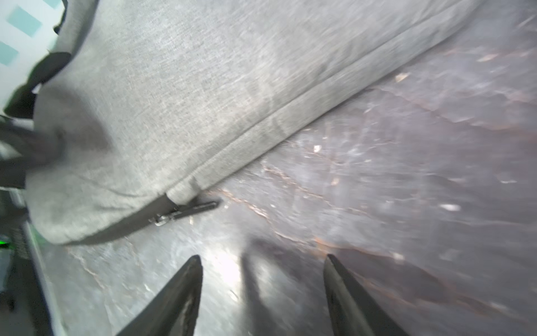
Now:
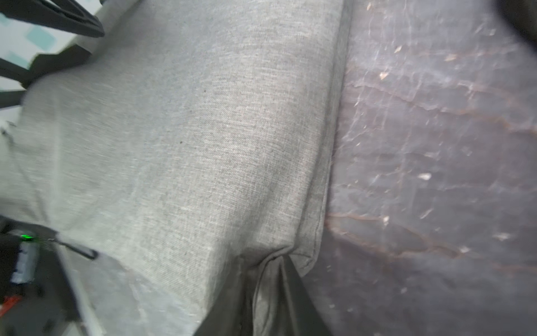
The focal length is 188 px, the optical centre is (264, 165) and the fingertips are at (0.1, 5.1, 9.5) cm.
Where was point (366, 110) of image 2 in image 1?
[379, 119]
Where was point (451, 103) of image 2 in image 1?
[485, 116]
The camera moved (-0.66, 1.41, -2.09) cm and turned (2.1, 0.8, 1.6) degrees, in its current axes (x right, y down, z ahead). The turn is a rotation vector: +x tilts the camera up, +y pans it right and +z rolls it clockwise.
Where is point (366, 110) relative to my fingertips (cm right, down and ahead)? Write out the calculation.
In image 1: (379, 119)
Lens distortion: small
With the camera's turn undone = (379, 119) rotated by (-2.1, -0.8, -1.6) degrees = (373, 123)
Disparity in y = 123 − 110 = 13 px
Pixels from centre = 123 − 165 = -42 px
Depth = (focal length × move down − pixels from centre × move ahead) / disparity = (188 × 1.41 − (-42) × (-2.09)) / 13 = (265.08 − 87.78) / 13 = 177.3 / 13 = 13.6 cm
Right of the camera ≈ 7.4 cm
Down from the camera ≈ -3.7 cm
Offset = (right, down, depth) − fingertips = (7.4, -3.7, 13.6) − (0.1, 5.1, 9.5) = (7.3, -8.8, 4.1) cm
Between the fingers? no
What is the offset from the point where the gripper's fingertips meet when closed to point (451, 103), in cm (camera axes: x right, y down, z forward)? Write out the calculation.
In image 1: (485, 116)
Lens distortion: small
With the camera's turn undone = (485, 116) rotated by (-2.1, -0.8, -1.6) degrees = (476, 118)
Disparity in x = 476 − 451 = 25 px
Pixels from centre = 476 − 264 = 212 px
Depth = (focal length × move right − pixels from centre × move ahead) / disparity = (188 × (-0.66) − 212 × (-2.09)) / 25 = (-124.08 − (-443.08)) / 25 = 319 / 25 = 12.8 cm
Right of the camera ≈ 12.8 cm
Down from the camera ≈ -3.9 cm
Offset = (right, down, depth) − fingertips = (12.8, -3.9, 12.8) − (0.1, 5.1, 9.5) = (12.7, -9.0, 3.3) cm
Between the fingers? no
